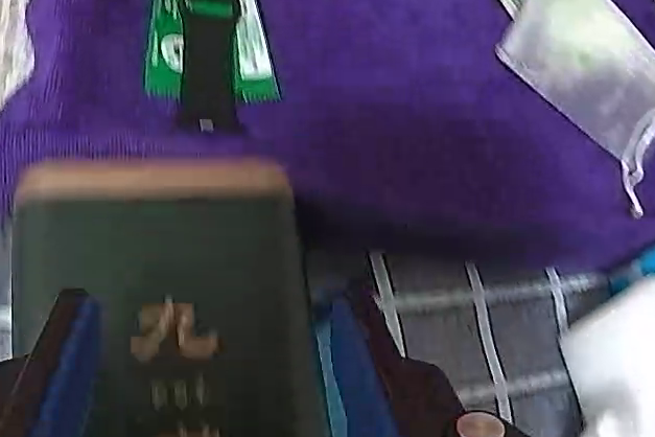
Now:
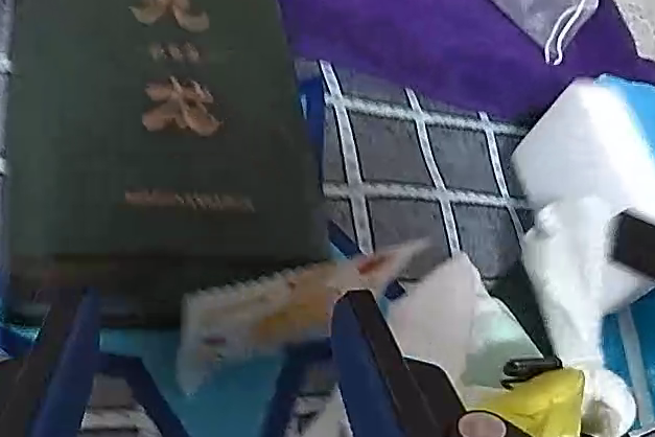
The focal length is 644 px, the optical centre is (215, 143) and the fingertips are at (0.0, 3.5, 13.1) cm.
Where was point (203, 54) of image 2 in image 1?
[210, 387]
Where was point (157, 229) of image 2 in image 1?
out of view
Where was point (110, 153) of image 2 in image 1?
out of view
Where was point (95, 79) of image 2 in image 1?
[98, 429]
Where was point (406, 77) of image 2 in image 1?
[466, 242]
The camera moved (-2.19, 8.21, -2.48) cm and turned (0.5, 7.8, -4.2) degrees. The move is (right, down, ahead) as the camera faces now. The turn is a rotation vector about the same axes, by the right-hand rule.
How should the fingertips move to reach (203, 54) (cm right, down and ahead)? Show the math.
Match in image 1: (210, 387)
Lens distortion: small
Without the rotation = (210, 387) rotated by (-0.5, -7.8, 4.2) degrees = (103, 392)
Disparity in y = 392 − 54 = 338 px
Pixels from centre = 392 − 143 = 249 px
Depth = (focal length × move down − pixels from centre × move ahead) ÷ disparity = (644 × 8.21 − 249 × (-2.48)) ÷ 338 = (5287.24 − (-617.52)) ÷ 338 = 5904.76 ÷ 338 = 17.5 cm
Right of the camera = (x − centre x) × depth ÷ focal length = (203 − 215) × 17.5 ÷ 644 = -0.3 cm
Down from the camera = (y − centre y) × depth ÷ focal length = (54 − 143) × 17.5 ÷ 644 = -2.4 cm
From the fingertips = (right, down, depth) − fingertips = (-0.3, -2.4, 17.5) − (0.0, 3.5, 13.1) = (-0.3, -5.9, 4.4) cm
Is that point where the fingertips would close? no
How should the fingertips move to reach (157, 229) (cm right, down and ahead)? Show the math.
Match in image 1: out of view, so can't triangulate
Depth ≈ 14.0 cm
Right of the camera = (x − centre x) × depth ÷ focal length = (157 − 215) × 14.0 ÷ 644 = -1.3 cm
Down from the camera = (y − centre y) × depth ÷ focal length = (229 − 143) × 14.0 ÷ 644 = 1.9 cm
From the fingertips = (right, down, depth) − fingertips = (-1.3, 1.9, 14.0) − (0.0, 3.5, 13.1) = (-1.3, -1.6, 0.9) cm
Is that point where the fingertips would close? maybe
